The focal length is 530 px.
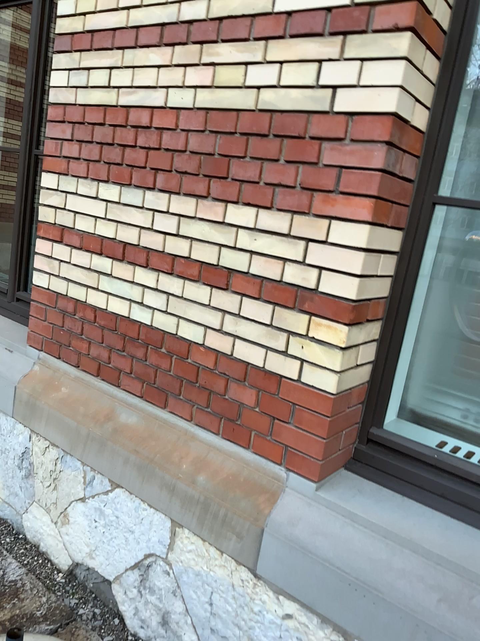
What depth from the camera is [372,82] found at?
4.68 ft

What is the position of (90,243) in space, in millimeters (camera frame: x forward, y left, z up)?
(2184, 614, 290)

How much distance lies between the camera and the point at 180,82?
183 cm

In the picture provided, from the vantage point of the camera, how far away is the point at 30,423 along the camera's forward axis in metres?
2.35

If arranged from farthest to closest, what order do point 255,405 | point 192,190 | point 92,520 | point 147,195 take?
point 92,520
point 147,195
point 192,190
point 255,405

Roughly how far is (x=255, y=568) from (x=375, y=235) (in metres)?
1.06

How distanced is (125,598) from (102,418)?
686 millimetres

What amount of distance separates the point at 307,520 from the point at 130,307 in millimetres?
1018

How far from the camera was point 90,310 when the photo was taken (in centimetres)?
220

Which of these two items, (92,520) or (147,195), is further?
(92,520)

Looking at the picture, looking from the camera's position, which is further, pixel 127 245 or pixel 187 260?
pixel 127 245

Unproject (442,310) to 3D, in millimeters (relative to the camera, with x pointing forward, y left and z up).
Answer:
(2178, -836, 12)

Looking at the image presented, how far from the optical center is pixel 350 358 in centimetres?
158

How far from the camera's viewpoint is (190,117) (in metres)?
1.81

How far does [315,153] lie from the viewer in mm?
1521

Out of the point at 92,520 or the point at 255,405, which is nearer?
the point at 255,405

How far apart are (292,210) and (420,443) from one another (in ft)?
2.88

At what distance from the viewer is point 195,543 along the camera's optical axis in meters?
1.79

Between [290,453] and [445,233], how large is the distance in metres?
1.12

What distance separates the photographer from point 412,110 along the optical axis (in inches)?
57.9

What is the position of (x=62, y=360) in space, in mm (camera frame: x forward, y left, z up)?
(2348, 782, -208)

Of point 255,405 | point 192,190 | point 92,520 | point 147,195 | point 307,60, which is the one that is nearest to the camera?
point 307,60

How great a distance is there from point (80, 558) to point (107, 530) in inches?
10.2
